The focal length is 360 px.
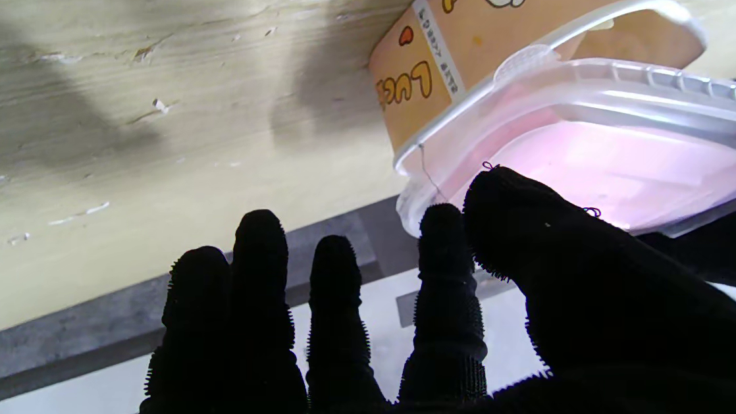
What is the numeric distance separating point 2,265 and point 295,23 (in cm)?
26.5

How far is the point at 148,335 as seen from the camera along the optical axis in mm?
402

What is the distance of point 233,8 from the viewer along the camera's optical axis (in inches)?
4.60

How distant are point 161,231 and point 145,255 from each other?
0.199 ft

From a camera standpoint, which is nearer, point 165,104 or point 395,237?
point 165,104

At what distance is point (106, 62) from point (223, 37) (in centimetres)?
3.9

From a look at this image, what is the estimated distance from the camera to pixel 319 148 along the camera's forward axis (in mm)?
252

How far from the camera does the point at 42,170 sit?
0.158 metres

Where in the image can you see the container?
(582, 130)

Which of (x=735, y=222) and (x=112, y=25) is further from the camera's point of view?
(x=735, y=222)

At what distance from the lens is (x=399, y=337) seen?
0.442m

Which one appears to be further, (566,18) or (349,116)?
(349,116)

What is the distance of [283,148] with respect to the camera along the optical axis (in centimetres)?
23.0

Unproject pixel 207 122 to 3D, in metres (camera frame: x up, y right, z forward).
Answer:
(0.041, -0.077, 0.171)

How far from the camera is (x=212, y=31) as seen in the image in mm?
123

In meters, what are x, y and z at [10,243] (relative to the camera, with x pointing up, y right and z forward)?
(-0.022, -0.215, 0.209)

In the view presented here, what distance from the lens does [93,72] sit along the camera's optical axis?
0.119m

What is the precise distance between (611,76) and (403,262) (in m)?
0.384
